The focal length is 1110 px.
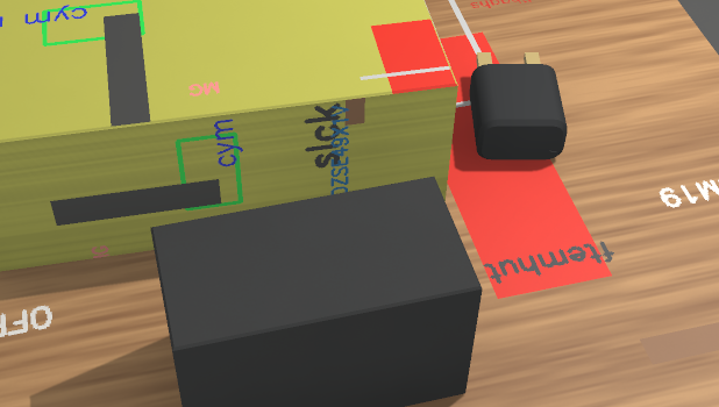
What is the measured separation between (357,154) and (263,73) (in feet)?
0.157

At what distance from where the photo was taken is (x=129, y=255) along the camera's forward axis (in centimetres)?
44.2

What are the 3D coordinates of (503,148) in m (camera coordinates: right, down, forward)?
(0.061, -0.024, 0.474)

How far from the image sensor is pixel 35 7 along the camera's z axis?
43.6cm

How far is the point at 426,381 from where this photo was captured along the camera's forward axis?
0.389 meters

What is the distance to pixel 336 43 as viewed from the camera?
1.391 ft

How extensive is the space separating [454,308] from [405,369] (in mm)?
33

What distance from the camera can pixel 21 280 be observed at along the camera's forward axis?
1.419ft

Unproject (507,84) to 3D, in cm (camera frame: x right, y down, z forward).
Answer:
(6.4, -5.2, 47.9)

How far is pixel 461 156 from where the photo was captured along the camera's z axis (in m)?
0.483

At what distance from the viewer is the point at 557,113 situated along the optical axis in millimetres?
468

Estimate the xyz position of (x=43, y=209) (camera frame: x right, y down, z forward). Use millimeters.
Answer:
(-118, 2, 414)

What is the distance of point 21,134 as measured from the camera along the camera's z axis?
388 millimetres

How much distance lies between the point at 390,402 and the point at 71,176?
0.465ft

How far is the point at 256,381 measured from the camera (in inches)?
14.23

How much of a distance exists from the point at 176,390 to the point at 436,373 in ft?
0.309
